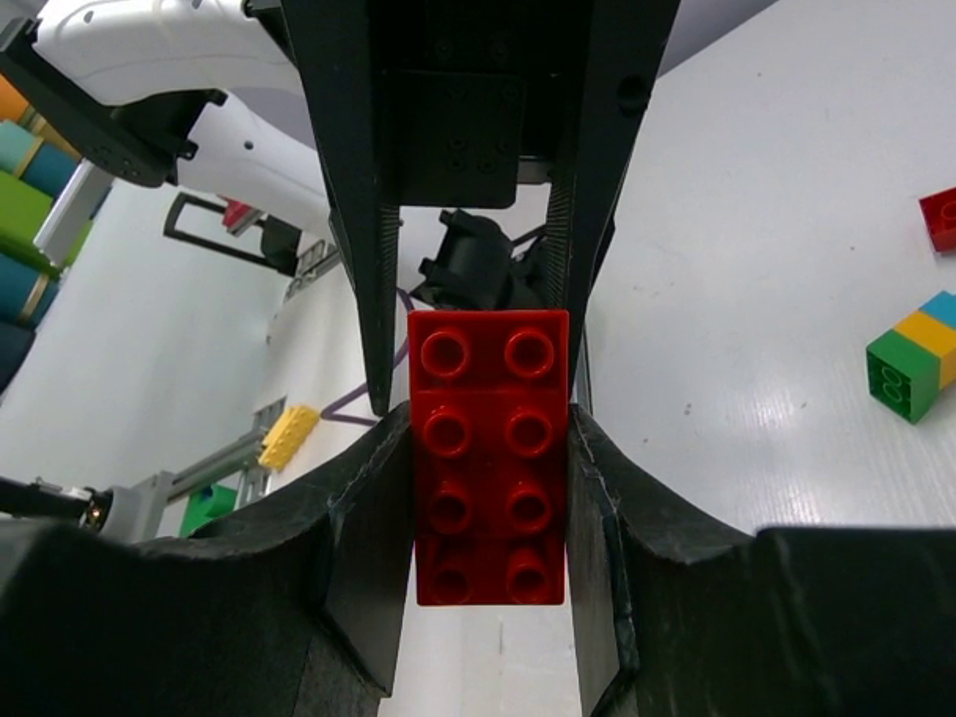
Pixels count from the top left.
> Hauling the red lego seen at x=488, y=370 over to the green lego seen at x=903, y=371, which side of the red lego seen at x=488, y=370 is the trailing side, left or right?
Left.
> If the red lego seen at x=488, y=370 and the green lego seen at x=903, y=371 exchange spots in this image, where does the green lego seen at x=903, y=371 sit relative to the red lego seen at x=488, y=370, left or right?
Left.
